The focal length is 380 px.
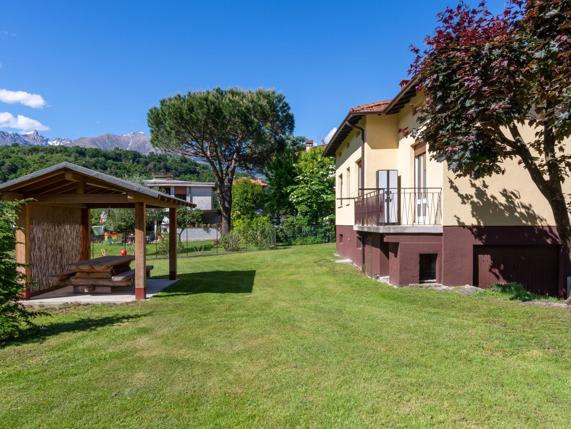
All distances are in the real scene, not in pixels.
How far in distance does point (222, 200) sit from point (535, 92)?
23606 millimetres

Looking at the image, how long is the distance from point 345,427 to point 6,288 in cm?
503

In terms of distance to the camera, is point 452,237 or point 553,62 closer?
point 553,62

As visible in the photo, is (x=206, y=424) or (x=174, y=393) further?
(x=174, y=393)

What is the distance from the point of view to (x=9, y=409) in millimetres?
3471

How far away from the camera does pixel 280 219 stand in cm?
3503

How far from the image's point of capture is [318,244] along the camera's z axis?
1017 inches

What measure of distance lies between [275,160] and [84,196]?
25.4 meters

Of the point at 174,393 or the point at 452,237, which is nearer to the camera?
the point at 174,393

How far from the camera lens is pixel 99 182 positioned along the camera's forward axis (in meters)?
8.84

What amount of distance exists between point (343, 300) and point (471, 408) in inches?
197

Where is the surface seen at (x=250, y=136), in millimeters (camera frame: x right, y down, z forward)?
(-2370, -5326, 25650)

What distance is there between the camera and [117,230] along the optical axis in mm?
28293

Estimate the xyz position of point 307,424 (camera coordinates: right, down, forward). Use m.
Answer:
(0.18, 1.80, 3.23)

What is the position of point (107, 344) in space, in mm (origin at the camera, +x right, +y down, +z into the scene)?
(-2556, 1861, 5410)

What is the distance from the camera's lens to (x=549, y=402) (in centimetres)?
356

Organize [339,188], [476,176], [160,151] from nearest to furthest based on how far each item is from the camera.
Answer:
[476,176]
[339,188]
[160,151]

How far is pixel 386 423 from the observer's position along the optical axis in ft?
10.6

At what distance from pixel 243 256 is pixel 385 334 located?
14.7 metres

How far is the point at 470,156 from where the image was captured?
6.69 meters

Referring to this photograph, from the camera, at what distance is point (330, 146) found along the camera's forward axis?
58.1 feet

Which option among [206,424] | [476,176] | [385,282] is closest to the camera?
[206,424]

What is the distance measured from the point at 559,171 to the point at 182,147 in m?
22.7
